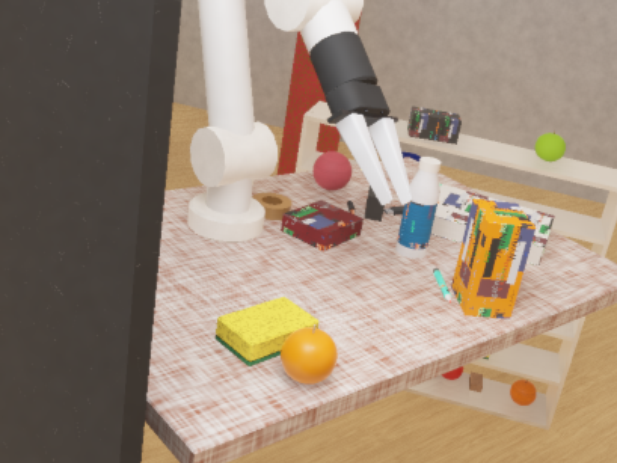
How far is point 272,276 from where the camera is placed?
107.3cm

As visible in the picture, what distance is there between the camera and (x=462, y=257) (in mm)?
1082

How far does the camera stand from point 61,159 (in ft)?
2.24

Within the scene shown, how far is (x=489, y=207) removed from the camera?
104.0 cm

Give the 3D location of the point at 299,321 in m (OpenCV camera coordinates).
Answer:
(-0.010, 0.102, 0.923)

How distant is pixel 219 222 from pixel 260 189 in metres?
0.22

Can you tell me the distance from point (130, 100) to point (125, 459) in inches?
11.91

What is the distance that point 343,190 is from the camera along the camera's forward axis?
138.7 cm

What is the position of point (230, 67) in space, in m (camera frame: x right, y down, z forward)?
(-0.105, -0.221, 1.088)

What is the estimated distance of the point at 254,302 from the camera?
100.7cm

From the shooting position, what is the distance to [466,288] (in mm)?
1051

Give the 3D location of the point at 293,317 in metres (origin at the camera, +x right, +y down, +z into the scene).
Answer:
(-0.017, 0.098, 0.930)

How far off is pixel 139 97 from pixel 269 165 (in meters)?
0.58

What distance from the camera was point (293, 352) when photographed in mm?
844

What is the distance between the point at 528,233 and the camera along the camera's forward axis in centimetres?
100.5

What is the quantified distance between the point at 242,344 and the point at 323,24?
379 millimetres
